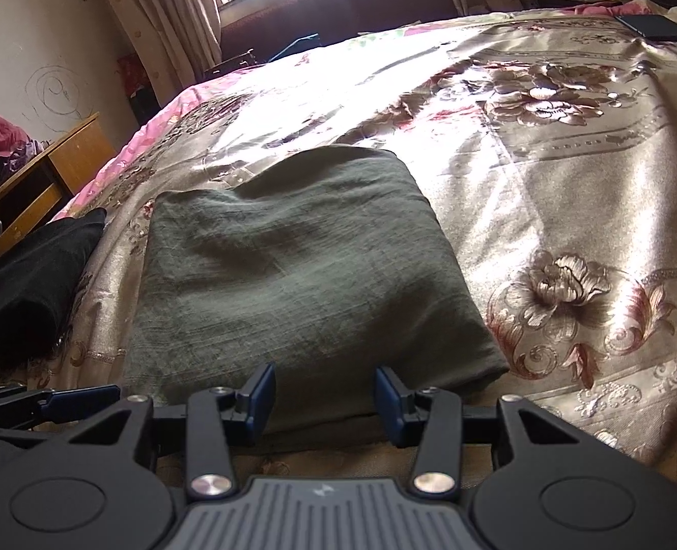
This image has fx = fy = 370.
Input: From where the camera sits, does the wooden desk at (x=48, y=171) lie nearer than the surface at (x=580, y=361)?
Output: No.
Input: Estimate the extra distance from the camera to the surface at (x=245, y=65) compared with the surface at (x=143, y=144).
Output: 82.8 centimetres.
Input: Say how much deeper the surface at (x=200, y=68) sits than the surface at (x=111, y=265).
Output: 155.6 centimetres.
Input: Tell me the distance between the surface at (x=200, y=68) and the wooden desk at (x=48, y=171).
Output: 121.8 centimetres.
